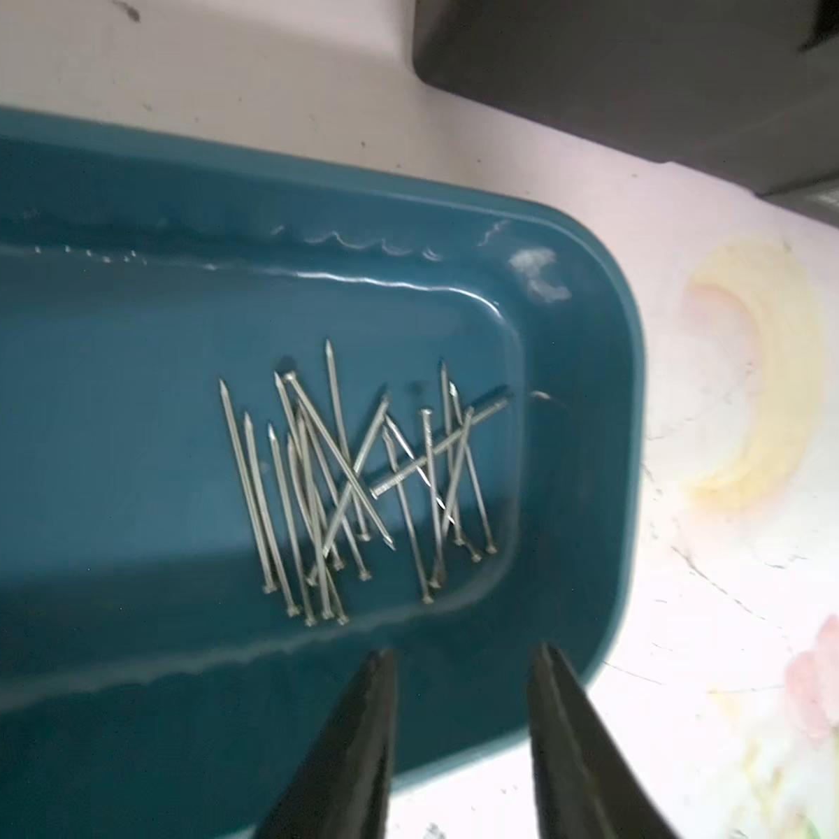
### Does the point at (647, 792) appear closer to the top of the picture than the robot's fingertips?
No.

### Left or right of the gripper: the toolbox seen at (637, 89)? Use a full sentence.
Horizontally, the toolbox seen at (637, 89) is offset from the gripper to the right.

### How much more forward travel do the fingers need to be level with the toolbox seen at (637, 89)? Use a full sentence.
Along the tool axis, the toolbox seen at (637, 89) sits beyond the tool tip by 0.130 m.

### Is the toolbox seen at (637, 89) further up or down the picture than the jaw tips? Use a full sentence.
The toolbox seen at (637, 89) is further up in the picture.

